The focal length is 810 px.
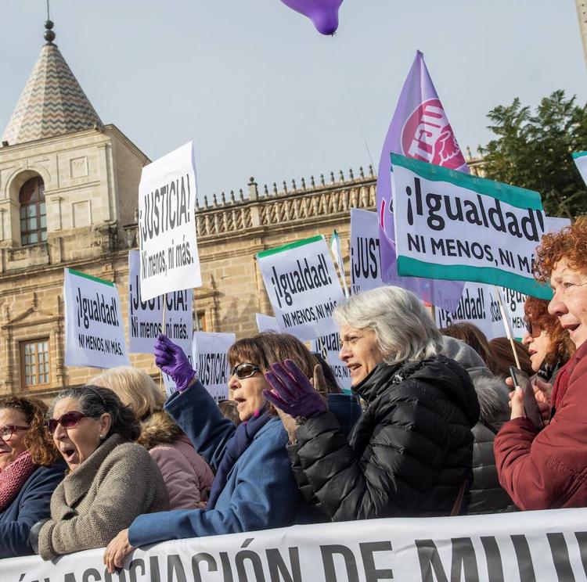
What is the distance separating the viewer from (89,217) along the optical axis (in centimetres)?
2341

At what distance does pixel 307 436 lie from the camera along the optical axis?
2.46 metres

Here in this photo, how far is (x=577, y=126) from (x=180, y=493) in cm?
1370

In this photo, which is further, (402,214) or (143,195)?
(143,195)

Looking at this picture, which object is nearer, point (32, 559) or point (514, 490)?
point (514, 490)

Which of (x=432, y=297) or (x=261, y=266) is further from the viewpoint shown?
(x=261, y=266)

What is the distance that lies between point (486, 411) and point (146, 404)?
1667 millimetres

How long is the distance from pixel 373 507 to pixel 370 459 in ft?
0.45

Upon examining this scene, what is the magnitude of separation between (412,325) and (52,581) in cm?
166

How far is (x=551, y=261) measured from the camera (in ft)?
8.37

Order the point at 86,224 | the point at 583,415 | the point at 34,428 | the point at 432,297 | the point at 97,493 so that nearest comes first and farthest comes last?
the point at 583,415, the point at 97,493, the point at 34,428, the point at 432,297, the point at 86,224

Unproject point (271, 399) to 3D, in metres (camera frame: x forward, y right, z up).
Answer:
(2.49, -0.07, -0.33)

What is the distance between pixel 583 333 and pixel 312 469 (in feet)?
2.93

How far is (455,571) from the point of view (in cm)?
227

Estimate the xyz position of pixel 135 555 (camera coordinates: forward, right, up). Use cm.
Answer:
(284, -55, -93)

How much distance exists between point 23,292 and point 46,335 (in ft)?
5.04

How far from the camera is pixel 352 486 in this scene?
7.84 ft

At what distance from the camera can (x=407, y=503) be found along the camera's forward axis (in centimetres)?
238

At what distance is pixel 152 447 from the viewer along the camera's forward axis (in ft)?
11.9

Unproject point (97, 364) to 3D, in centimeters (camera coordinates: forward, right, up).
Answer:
(885, -215, -80)

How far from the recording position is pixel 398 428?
7.84ft

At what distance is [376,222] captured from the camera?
828 centimetres

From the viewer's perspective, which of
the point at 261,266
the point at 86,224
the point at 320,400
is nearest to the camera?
the point at 320,400
